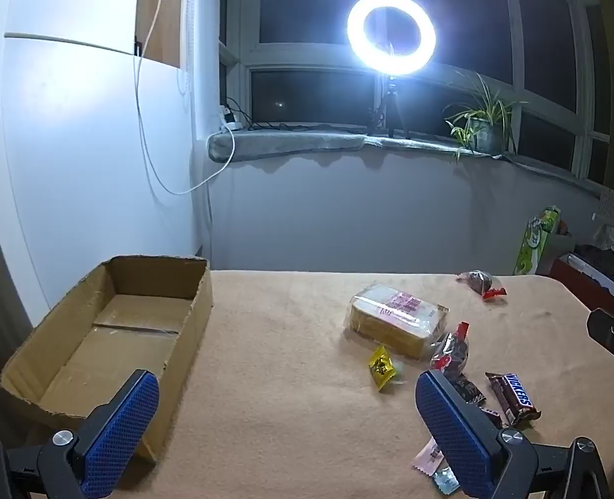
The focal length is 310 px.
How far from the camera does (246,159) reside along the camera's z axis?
80.8 centimetres

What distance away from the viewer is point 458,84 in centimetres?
137.0

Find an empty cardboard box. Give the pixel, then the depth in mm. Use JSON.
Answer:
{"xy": [128, 329], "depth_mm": 327}

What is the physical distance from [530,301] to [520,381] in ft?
0.706

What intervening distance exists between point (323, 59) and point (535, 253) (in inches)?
50.52

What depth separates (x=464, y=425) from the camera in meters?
0.068

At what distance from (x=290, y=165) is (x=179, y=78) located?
0.381m

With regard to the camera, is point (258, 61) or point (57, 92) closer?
point (57, 92)

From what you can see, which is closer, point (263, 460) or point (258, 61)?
point (263, 460)

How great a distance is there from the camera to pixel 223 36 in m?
1.175

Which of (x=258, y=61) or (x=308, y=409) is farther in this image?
(x=258, y=61)

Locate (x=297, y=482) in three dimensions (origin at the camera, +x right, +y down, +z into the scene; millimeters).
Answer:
(-5, 173, 181)

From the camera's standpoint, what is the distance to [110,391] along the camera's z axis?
238mm

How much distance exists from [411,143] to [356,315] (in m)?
0.640

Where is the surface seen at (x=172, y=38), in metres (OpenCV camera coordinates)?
(-0.347, -0.590, 0.629)

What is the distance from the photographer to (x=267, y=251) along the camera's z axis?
91.1 cm

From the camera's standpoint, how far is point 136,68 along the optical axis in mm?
427

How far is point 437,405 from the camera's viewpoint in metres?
0.085
